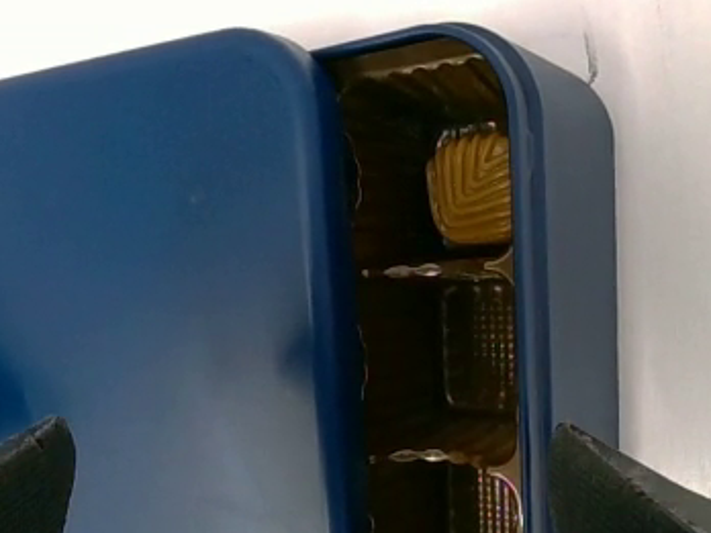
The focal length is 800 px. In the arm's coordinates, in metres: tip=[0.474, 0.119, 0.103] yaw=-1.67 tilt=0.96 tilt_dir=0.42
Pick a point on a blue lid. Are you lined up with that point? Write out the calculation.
Blue lid: pixel (103, 244)
Spot straight below the gripper: (490, 397)
Offset right in the picture ≈ -0.066 m
Offset up in the picture ≈ 0.040 m
Picture right, in the arm's axes = (cos(yaw), sin(yaw)) = (cos(-1.67), sin(-1.67)) = (-0.099, -0.995)
Picture up, in the arm's axes = (-sin(yaw), cos(yaw)) = (0.995, -0.099)
Move = offset right · picture right + offset up · picture up = -0.066 · (-0.099, -0.995) + 0.040 · (0.995, -0.099) = (0.046, 0.062) m
Target = tip + move = (0.474, 0.119) + (0.046, 0.062) = (0.520, 0.181) m
Distance to move = √(0.046² + 0.062²) = 0.077 m
Lined up (within 0.02 m)? 0.077 ≥ 0.02, so no
